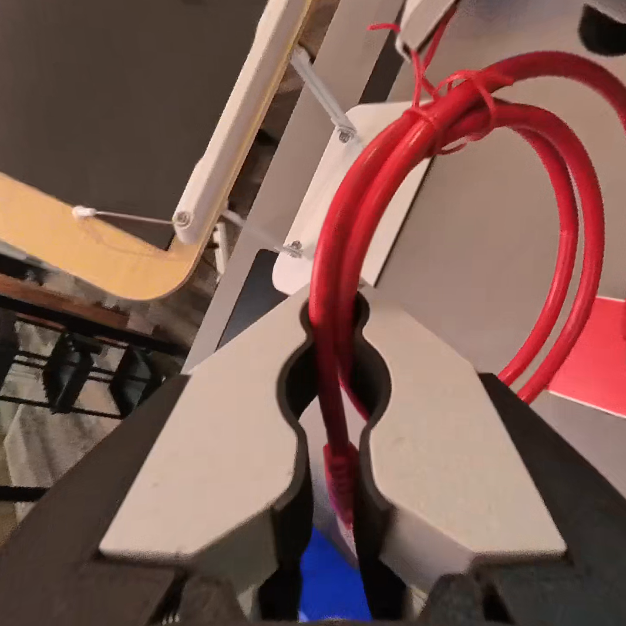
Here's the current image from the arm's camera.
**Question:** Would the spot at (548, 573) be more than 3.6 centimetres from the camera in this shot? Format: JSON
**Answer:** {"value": true}

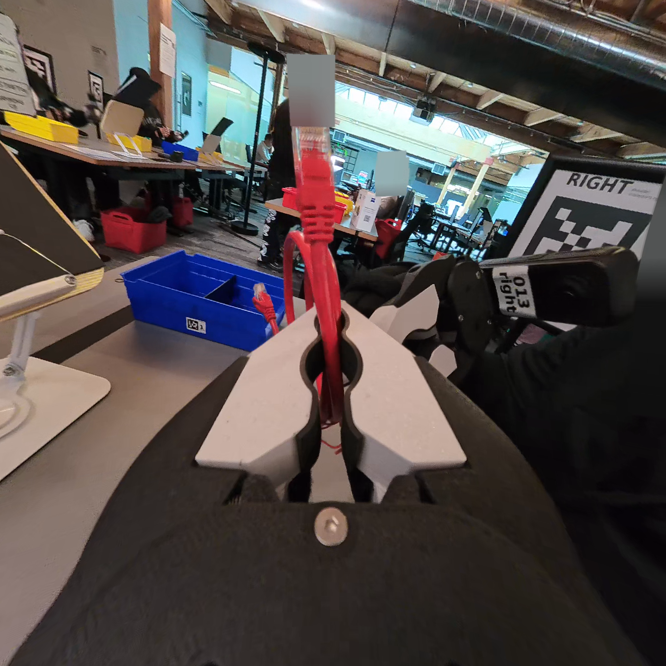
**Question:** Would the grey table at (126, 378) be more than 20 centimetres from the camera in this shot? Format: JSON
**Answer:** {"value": true}

